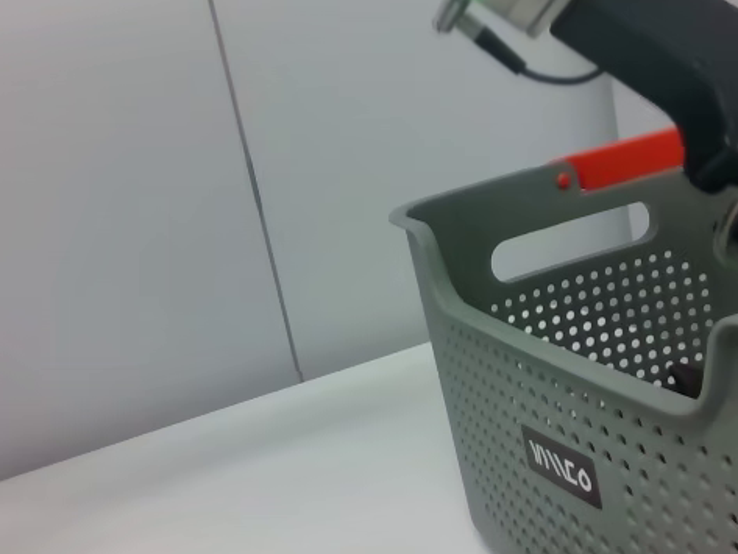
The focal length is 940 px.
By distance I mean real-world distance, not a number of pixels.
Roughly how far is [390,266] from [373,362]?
10.0 cm

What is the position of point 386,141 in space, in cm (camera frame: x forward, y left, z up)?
(88.7, -1.6, 12.8)

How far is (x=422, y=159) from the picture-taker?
0.903m

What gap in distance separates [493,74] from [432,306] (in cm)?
47.2

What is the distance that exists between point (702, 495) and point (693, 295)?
324 mm

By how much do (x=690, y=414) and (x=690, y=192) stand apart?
13.09 inches

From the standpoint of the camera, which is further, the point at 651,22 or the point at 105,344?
the point at 105,344

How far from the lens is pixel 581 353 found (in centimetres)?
60.3

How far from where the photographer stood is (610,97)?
940 mm

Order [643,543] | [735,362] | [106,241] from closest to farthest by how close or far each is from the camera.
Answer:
[735,362]
[643,543]
[106,241]

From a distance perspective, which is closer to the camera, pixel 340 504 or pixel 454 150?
pixel 340 504

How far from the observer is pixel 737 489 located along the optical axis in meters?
0.300

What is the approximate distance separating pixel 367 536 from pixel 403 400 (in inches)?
8.09

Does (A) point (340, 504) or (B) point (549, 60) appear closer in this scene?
(A) point (340, 504)

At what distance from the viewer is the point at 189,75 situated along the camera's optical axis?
0.815 meters

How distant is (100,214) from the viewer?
81.5 cm

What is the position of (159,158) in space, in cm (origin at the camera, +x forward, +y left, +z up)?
(82.2, 18.2, 10.4)

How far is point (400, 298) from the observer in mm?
926

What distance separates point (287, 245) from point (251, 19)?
205 millimetres

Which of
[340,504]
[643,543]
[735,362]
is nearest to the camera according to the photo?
[735,362]

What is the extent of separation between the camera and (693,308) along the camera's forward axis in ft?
2.038

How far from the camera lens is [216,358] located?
878 mm

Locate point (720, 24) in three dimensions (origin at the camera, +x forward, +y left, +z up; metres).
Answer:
(0.390, -0.142, 0.103)
